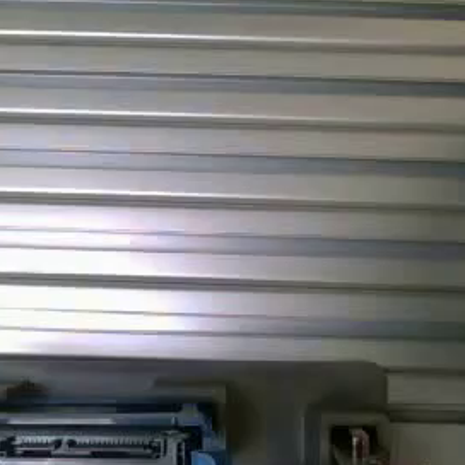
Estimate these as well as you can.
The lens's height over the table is 33.1 centimetres.
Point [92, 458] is 15.7 centimetres above the table.
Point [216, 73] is 0.0 centimetres above the table.
